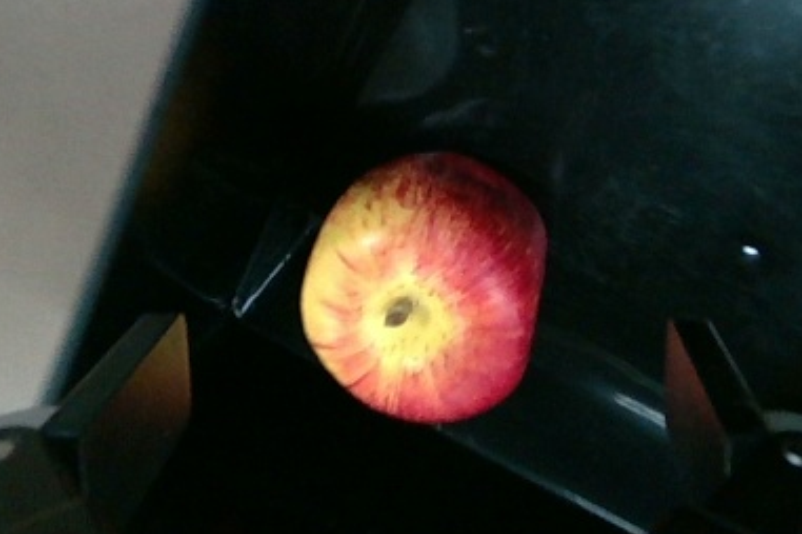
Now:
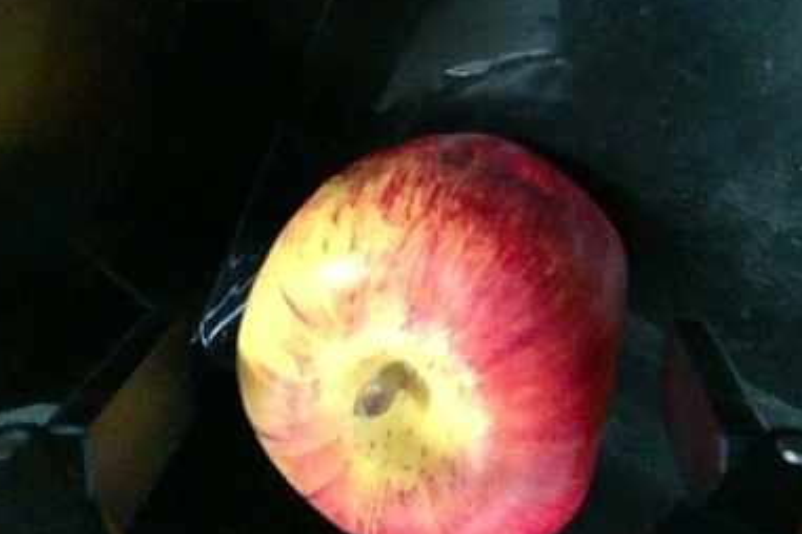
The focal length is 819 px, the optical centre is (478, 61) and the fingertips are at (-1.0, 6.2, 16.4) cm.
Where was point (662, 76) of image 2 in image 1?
[564, 111]
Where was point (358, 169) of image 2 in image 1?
[375, 176]
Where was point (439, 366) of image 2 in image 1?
[437, 292]
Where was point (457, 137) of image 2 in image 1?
[432, 154]
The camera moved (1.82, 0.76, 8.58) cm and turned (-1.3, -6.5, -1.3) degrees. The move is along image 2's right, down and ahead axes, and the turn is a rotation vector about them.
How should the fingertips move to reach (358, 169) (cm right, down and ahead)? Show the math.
Match in image 1: (375, 176)
Lens distortion: small
With the camera's turn undone = (375, 176) rotated by (1.3, 6.5, 1.3) degrees = (466, 155)
Shift in x = 466 - 358 = 108 px
Pixels from centre = 466 - 478 = -12 px
Depth = (focal length × move right - pixels from centre × move ahead) / shift = (819 × 1.82 - (-12) × 8.58) / 108 = (1490.58 - (-102.96)) / 108 = 1593.54 / 108 = 14.8 cm
Right of the camera = (x - centre x) × depth / focal length = (358 - 478) × 14.8 / 819 = -2.2 cm
Down from the camera = (y - centre y) × depth / focal length = (169 - 61) × 14.8 / 819 = 2.0 cm
Offset = (right, down, depth) - fingertips = (-2.2, 2.0, 14.8) - (-1.0, 6.2, 16.4) = (-1.2, -4.2, -1.6) cm
Between the fingers? no
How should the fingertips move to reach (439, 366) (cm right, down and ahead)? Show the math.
Match in image 1: (437, 292)
Lens distortion: small
With the camera's turn undone = (437, 292) rotated by (1.3, 6.5, 1.3) degrees = (525, 272)
Shift in y = 272 - 366 = -94 px
Pixels from centre = 272 - 61 = 211 px
Depth = (focal length × move down - pixels from centre × move ahead) / shift = (819 × 0.76 - 211 × 8.58) / (-94) = (622.44 - 1810.38) / (-94) = -1187.94 / (-94) = 12.6 cm
Right of the camera = (x - centre x) × depth / focal length = (439 - 478) × 12.6 / 819 = -0.6 cm
Down from the camera = (y - centre y) × depth / focal length = (366 - 61) × 12.6 / 819 = 4.7 cm
Offset = (right, down, depth) - fingertips = (-0.6, 4.7, 12.6) - (-1.0, 6.2, 16.4) = (0.4, -1.5, -3.8) cm
Between the fingers? maybe
